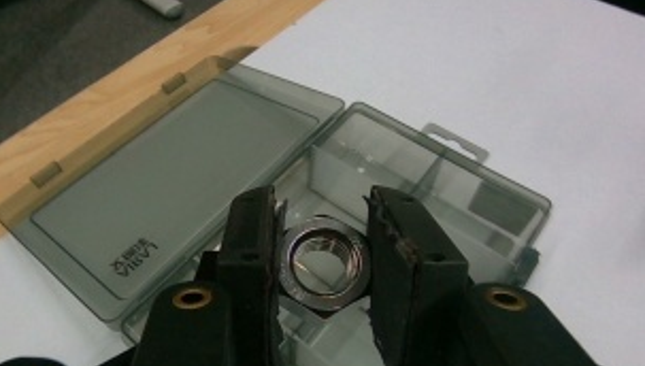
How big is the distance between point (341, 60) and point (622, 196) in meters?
0.223

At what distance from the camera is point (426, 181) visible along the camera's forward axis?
298mm

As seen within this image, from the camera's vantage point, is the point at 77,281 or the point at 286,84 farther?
the point at 286,84

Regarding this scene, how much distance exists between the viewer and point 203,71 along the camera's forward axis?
0.365 m

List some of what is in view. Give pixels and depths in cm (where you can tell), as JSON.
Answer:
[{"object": "steel hex nut", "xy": [318, 264]}, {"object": "divided grey box", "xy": [458, 190], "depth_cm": 29.2}]

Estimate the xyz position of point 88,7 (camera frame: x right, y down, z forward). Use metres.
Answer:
(-0.780, -0.585, 1.501)

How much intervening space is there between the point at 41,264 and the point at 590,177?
35.9 centimetres

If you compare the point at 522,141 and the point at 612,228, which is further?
the point at 522,141

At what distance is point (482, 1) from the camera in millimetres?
450

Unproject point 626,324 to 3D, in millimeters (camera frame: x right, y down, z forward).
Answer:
(166, 78, 264)

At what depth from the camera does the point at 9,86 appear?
4.141 feet

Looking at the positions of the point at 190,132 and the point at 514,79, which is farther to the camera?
the point at 514,79

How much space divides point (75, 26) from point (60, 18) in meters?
0.079

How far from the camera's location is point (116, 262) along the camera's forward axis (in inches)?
9.97

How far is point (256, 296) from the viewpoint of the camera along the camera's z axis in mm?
75

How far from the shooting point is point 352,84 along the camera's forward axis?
373 millimetres

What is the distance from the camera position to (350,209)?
0.963ft

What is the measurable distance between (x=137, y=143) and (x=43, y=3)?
1548 mm
